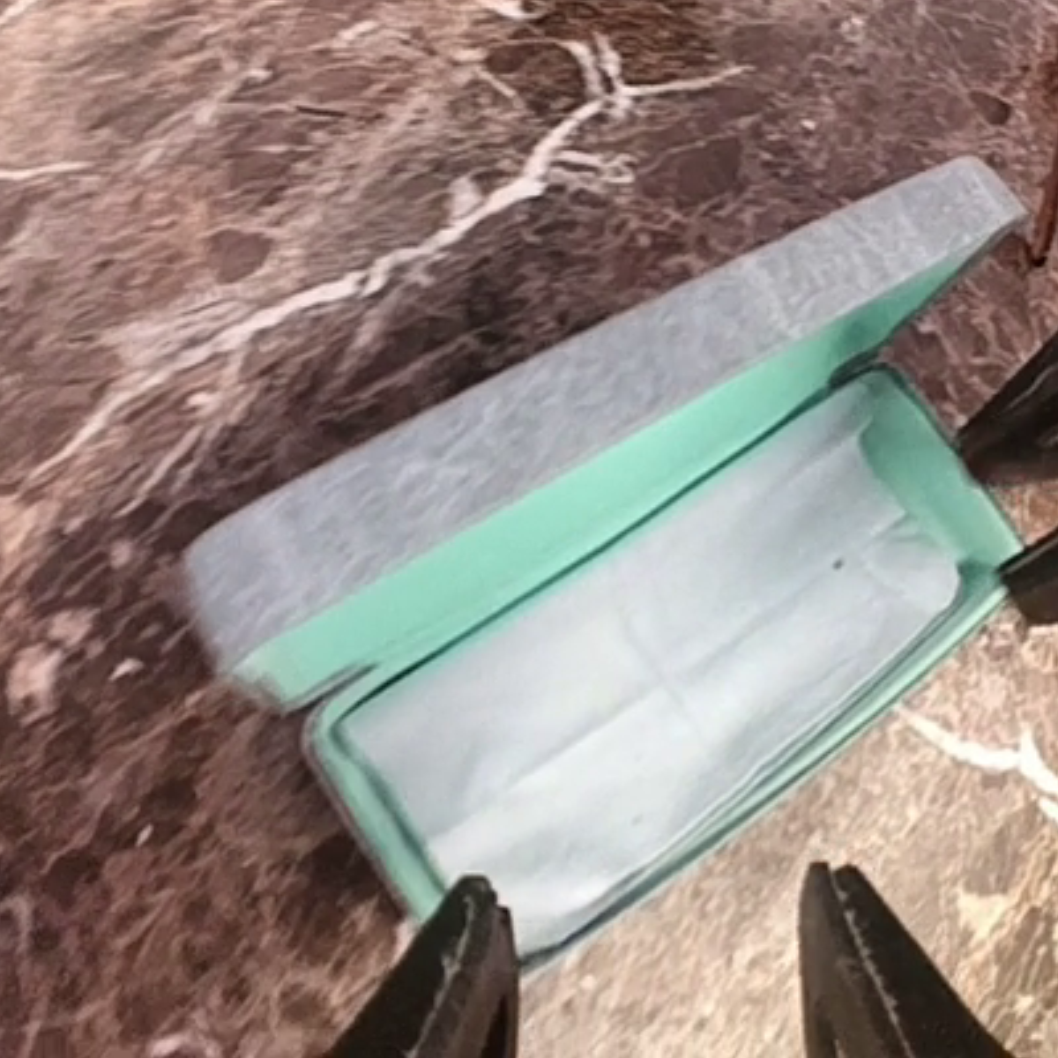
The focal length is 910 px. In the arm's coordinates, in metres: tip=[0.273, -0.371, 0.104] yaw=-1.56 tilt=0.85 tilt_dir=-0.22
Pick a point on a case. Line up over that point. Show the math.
Case: at (583, 612)
Going straight down, the gripper lands at: (556, 862)
Offset right in the picture ≈ 0.006 m
Offset up in the picture ≈ 0.052 m
Picture right, in the arm's axes = (cos(yaw), sin(yaw)) = (cos(-1.56), sin(-1.56)) = (0.011, -1.000)
Picture up, in the arm's axes = (-sin(yaw), cos(yaw)) = (1.000, 0.011)
Move = offset right × picture right + offset up × picture up = 0.006 × (0.011, -1.000) + 0.052 × (1.000, 0.011) = (0.052, -0.005) m
Target = tip + move = (0.273, -0.371) + (0.052, -0.005) = (0.325, -0.376) m
Distance to move = √(0.052² + (-0.005)²) = 0.052 m
Already lined up (within 0.02 m)? 0.052 ≥ 0.02, so no
